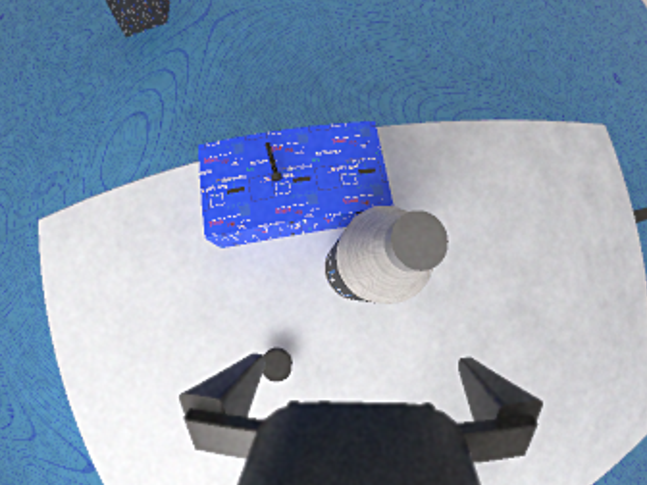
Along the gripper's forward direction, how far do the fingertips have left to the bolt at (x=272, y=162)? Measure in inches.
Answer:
Around 6.2 in.
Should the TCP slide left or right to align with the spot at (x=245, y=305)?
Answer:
Left.
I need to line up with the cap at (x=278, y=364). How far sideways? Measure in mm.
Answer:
Left by 82 mm.
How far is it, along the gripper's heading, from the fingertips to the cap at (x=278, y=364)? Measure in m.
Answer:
Around 0.144 m.
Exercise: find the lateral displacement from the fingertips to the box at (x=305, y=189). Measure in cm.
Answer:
Left by 5.0 cm.
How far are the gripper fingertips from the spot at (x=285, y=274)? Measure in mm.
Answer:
Around 211 mm.
